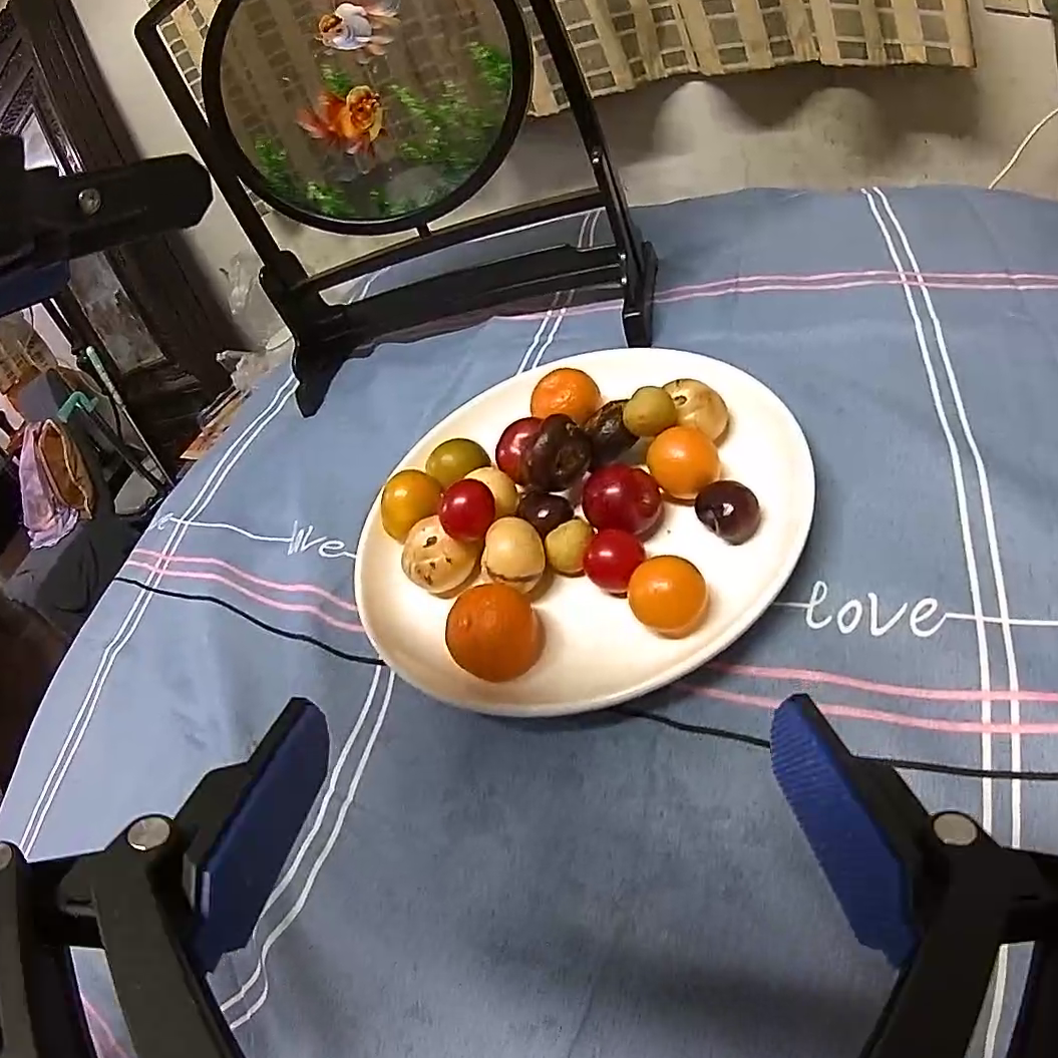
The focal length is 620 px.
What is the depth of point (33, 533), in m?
1.67
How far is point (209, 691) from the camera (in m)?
0.36
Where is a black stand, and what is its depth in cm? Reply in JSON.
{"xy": [620, 269], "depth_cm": 44.6}
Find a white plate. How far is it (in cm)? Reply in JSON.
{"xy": [603, 659], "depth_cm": 28.4}
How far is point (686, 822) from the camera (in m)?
0.23
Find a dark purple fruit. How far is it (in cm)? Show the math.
Location: (559, 455)
Opposite edges: (538, 489), (577, 425)
Span in the image = √((577 - 538)² + (489 - 425)²) = 75 px
Real span ≈ 4.2 cm
Depth = focal length · real span / span in the image = 620 · 4.2 / 75 = 34.7 cm
